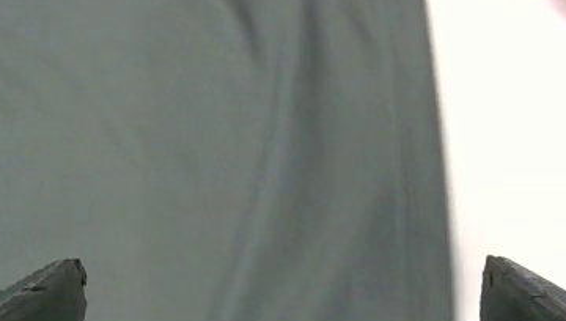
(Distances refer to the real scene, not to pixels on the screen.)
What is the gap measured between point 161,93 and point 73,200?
0.067 m

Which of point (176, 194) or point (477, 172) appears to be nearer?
point (477, 172)

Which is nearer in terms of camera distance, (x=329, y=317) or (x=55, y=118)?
(x=329, y=317)

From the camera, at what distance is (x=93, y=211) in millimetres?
323

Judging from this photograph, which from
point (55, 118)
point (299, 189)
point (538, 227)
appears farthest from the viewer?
point (55, 118)

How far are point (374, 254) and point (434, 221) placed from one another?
0.029 m

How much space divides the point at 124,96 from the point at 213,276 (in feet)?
0.334

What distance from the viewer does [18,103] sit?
351mm

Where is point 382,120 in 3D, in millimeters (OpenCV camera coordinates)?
(44, -18, 303)

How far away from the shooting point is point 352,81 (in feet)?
1.024

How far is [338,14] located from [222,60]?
59 mm

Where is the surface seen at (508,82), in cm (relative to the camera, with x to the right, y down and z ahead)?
(9.8, -3.4, 29.6)

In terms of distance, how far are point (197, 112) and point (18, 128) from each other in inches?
3.79

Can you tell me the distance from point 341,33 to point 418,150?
68 mm

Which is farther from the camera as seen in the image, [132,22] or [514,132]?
[132,22]

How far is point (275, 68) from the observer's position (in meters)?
0.323

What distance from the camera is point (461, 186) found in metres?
0.287

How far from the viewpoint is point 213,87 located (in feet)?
1.075

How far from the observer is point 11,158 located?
342 mm

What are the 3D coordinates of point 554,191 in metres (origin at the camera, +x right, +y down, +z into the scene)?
(0.112, 0.013, 0.278)

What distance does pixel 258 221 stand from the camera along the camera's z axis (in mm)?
303

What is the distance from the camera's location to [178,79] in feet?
1.093

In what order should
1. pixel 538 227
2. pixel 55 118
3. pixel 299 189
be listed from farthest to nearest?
pixel 55 118
pixel 299 189
pixel 538 227
